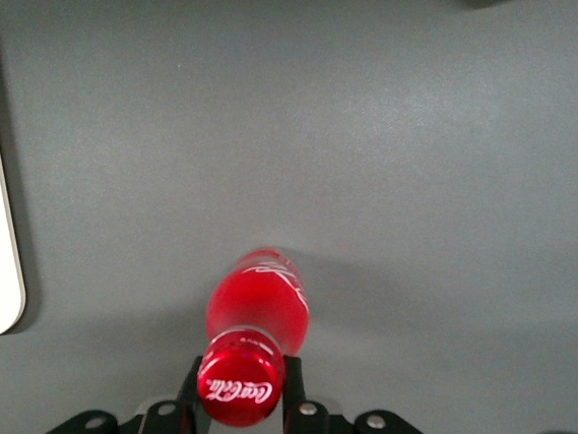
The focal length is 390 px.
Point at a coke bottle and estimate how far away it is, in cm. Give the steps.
Location: (254, 305)
Edges: (206, 319), (293, 354)
Size in the image = √((293 − 206)² + (354 − 319)²) = 94 px
True size ≈ 4.2 cm
Depth = focal length × true size / size in the image = 390 × 4.2 / 94 = 17.4 cm
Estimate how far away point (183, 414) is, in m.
0.11
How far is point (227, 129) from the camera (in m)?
0.29
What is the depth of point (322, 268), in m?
0.29
